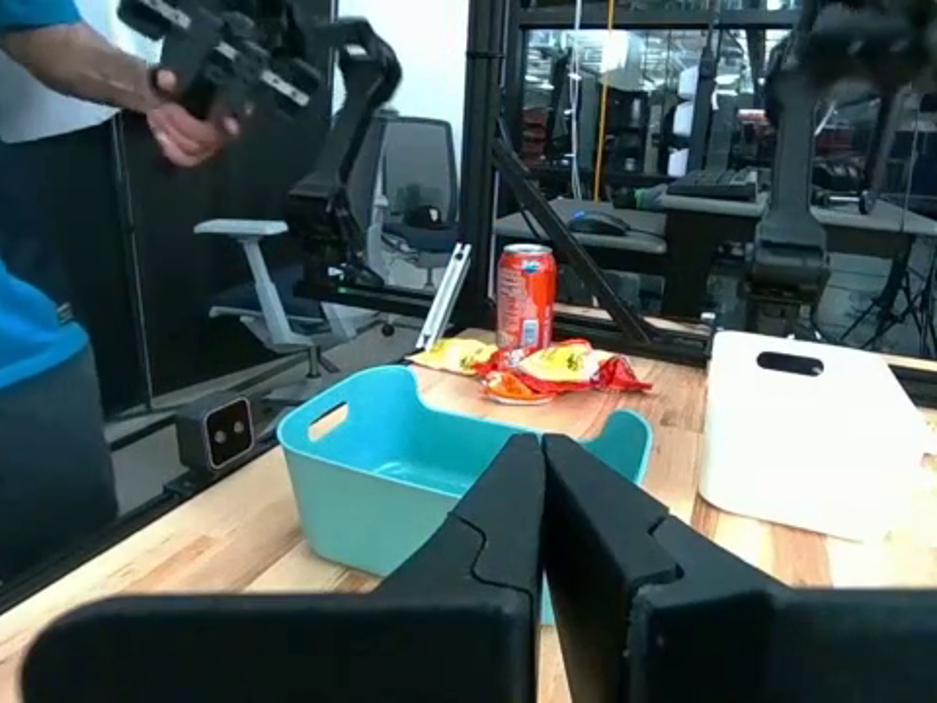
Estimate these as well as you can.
The camera sees the light teal tray at pixel <354, 496> at a depth of 34 cm.
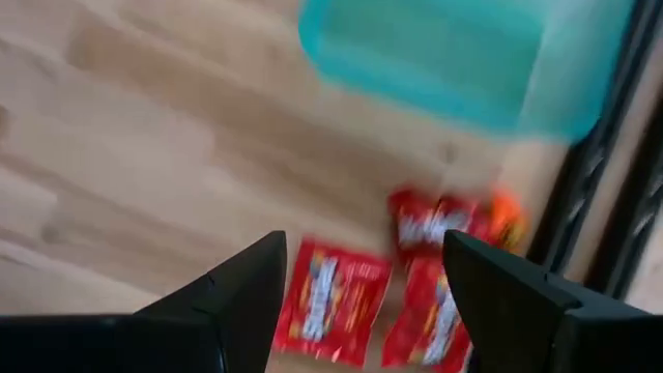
The camera sees the shiny red candy packet at pixel <337, 290> at a depth of 24 cm.
